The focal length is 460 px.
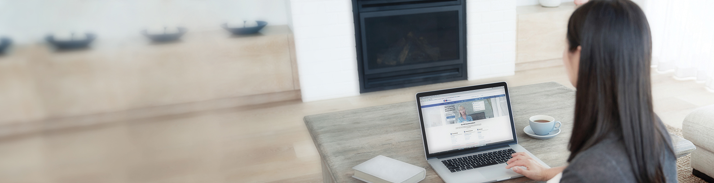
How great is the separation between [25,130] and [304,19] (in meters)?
2.00

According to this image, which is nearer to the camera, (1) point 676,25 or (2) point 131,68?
(2) point 131,68

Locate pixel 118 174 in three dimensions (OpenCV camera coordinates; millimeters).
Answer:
(-1238, 433, 2413)

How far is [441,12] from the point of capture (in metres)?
3.66

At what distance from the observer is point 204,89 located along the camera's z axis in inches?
133

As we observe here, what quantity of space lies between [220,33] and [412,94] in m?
1.52

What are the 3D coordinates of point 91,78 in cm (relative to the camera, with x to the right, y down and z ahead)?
(-177, -9, 310)

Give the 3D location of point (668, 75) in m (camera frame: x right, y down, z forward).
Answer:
(2.53, -0.13, 3.78)

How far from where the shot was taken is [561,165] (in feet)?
3.79

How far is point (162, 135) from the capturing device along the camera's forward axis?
296cm

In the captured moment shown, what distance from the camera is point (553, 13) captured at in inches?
154

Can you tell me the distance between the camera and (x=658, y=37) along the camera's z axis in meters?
4.03

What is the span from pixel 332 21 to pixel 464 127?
2.29m

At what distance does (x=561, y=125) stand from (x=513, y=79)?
2.57m

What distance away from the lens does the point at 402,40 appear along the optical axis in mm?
3657

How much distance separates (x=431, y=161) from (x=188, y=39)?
2.58 m

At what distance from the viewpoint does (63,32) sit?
321 cm

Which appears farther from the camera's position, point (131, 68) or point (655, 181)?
point (131, 68)

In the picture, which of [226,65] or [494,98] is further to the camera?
[226,65]

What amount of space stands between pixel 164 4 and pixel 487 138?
9.71ft

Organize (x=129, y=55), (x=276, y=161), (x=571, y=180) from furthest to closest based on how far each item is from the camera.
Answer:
(x=129, y=55)
(x=276, y=161)
(x=571, y=180)

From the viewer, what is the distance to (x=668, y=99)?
3186 mm

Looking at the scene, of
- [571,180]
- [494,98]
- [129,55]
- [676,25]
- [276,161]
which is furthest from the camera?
[676,25]
